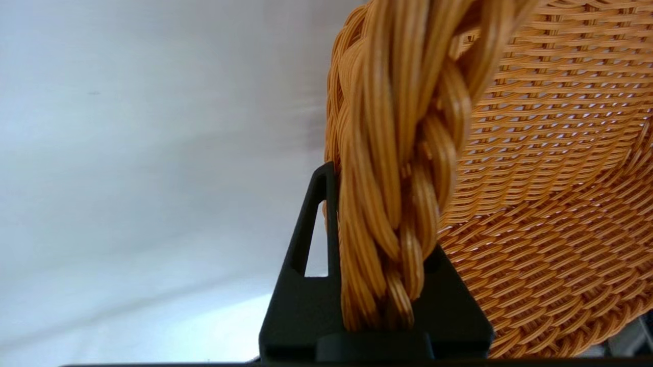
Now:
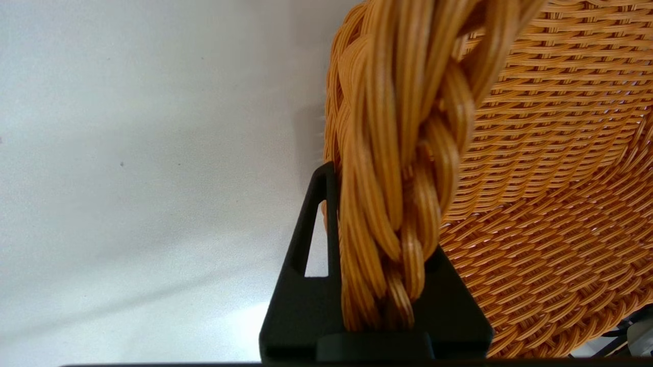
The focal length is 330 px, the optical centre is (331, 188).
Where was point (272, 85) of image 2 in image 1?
[273, 55]
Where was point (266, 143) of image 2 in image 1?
[265, 117]
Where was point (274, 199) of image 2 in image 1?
[272, 180]
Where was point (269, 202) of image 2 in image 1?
[267, 183]
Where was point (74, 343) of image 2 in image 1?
[53, 340]
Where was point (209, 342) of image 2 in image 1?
[199, 346]
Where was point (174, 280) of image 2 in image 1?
[166, 268]
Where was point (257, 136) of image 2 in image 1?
[256, 109]
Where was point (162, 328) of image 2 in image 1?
[150, 326]
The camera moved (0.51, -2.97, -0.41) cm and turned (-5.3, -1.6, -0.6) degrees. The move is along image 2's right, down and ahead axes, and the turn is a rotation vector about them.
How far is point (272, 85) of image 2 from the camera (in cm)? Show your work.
In image 1: (273, 55)
Lens distortion: small
Without the rotation = (273, 55) rotated by (5.3, 1.6, 0.6) degrees = (282, 18)
Shift in y = 18 − 85 = -67 px
Pixels from centre = 18 − 188 = -170 px
Depth = (focal length × move down − pixels from centre × move ahead) ÷ shift = (330 × (-2.97) − (-170) × (-0.41)) ÷ (-67) = (-980.1 − 69.7) ÷ (-67) = -1049.8 ÷ (-67) = 15.7 cm
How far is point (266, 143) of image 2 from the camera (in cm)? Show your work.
In image 1: (265, 117)
Lens distortion: small
Without the rotation = (265, 117) rotated by (5.3, 1.6, 0.6) degrees = (274, 84)
Shift in y = 84 − 143 = -59 px
Pixels from centre = 84 − 188 = -104 px
Depth = (focal length × move down − pixels from centre × move ahead) ÷ shift = (330 × (-2.97) − (-104) × (-0.41)) ÷ (-59) = (-980.1 − 42.64) ÷ (-59) = -1022.74 ÷ (-59) = 17.3 cm
